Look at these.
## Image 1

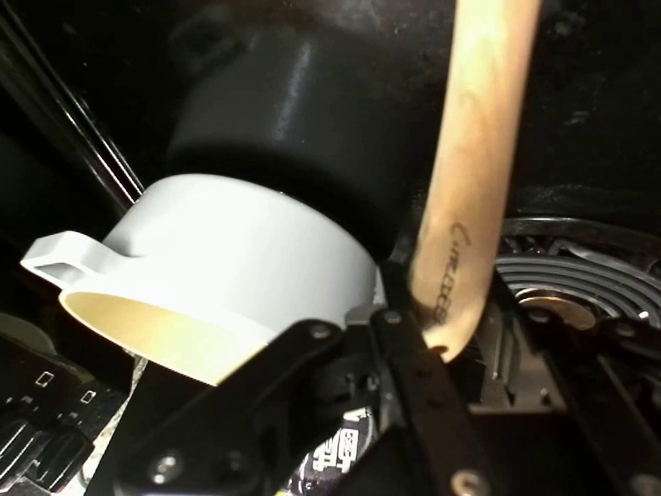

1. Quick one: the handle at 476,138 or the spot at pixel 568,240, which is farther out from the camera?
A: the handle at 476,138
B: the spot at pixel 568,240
B
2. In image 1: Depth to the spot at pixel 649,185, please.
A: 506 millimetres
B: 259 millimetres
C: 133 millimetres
B
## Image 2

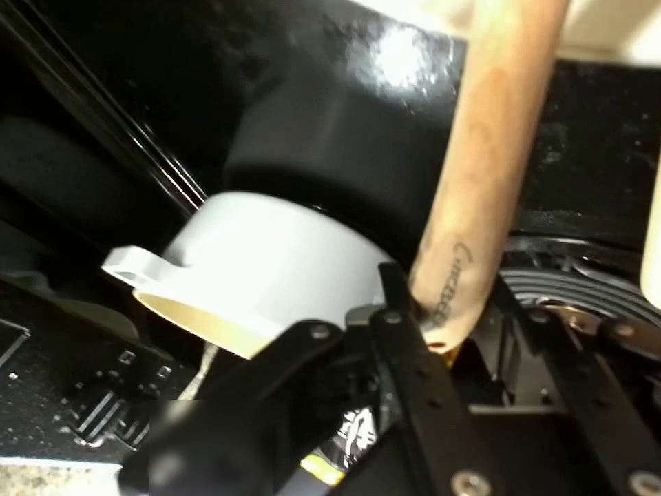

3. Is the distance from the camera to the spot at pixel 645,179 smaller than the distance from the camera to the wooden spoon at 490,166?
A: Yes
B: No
B
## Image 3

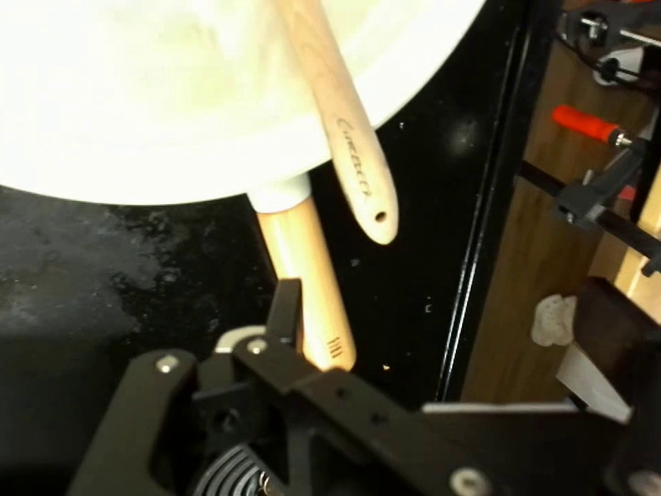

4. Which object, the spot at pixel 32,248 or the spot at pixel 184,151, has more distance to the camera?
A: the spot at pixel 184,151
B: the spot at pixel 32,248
B
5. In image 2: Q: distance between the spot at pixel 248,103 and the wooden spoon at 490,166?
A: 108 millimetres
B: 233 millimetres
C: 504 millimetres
B
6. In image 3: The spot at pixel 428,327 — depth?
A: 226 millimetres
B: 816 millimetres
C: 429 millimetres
C
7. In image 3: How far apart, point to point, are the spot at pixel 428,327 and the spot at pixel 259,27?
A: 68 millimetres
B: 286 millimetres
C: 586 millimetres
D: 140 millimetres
B
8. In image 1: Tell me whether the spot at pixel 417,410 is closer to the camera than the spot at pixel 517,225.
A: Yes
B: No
A
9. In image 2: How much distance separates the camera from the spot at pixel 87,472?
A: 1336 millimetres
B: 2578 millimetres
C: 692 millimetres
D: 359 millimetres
C
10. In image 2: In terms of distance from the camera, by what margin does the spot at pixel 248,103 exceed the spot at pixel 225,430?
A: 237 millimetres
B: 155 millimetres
A
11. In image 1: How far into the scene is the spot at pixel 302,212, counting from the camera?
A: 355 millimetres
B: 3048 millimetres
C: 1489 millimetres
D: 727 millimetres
A
